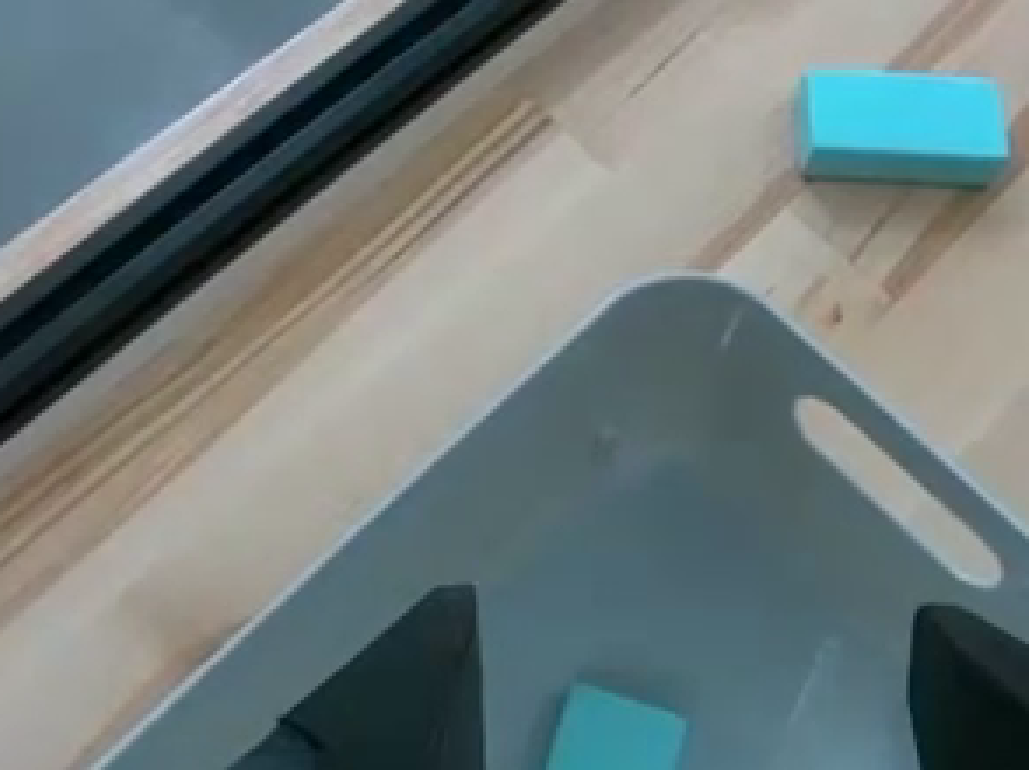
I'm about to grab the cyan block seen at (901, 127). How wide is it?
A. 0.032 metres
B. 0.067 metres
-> A.
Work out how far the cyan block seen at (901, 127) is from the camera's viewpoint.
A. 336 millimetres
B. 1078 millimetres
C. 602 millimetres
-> A.
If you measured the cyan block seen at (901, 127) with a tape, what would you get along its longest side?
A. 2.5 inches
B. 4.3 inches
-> A.
